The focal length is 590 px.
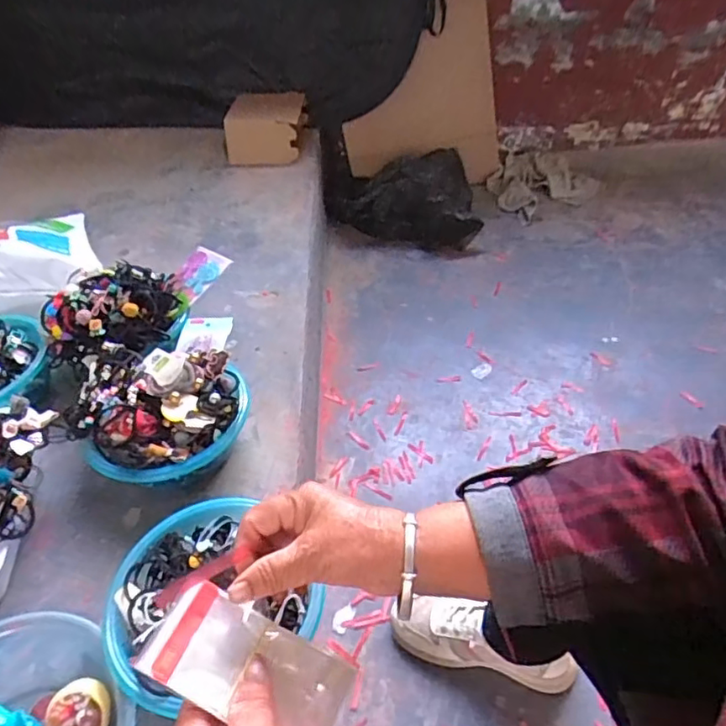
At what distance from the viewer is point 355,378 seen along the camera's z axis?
1.217 m

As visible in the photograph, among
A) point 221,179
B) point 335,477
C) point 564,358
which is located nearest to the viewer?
point 335,477

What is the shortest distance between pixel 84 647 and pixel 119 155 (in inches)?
54.82

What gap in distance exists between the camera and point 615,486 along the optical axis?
361 mm

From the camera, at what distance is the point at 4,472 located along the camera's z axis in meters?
0.695

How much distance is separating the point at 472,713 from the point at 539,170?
1.449m

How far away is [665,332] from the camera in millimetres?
1249

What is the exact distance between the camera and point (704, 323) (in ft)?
4.156

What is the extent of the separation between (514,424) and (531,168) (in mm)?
948

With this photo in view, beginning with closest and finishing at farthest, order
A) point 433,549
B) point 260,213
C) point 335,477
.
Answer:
point 433,549
point 335,477
point 260,213

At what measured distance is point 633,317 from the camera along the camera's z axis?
4.251 ft

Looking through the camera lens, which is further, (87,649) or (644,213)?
(644,213)

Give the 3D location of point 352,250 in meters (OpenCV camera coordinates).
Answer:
(-0.028, -0.301, 1.575)

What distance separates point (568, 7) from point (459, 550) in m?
1.681

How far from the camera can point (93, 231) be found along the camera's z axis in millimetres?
1299

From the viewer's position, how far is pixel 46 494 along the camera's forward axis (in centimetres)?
81.1

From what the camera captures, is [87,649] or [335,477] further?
[335,477]

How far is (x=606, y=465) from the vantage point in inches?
14.79

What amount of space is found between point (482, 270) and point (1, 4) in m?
1.465

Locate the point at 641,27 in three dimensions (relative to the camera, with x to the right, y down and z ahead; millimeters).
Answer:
(765, -923, 1610)

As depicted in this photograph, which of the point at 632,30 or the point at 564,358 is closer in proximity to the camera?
the point at 564,358

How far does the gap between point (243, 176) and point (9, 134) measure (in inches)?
31.74

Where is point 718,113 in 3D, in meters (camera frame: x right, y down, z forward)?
(1.058, -0.743, 1.743)
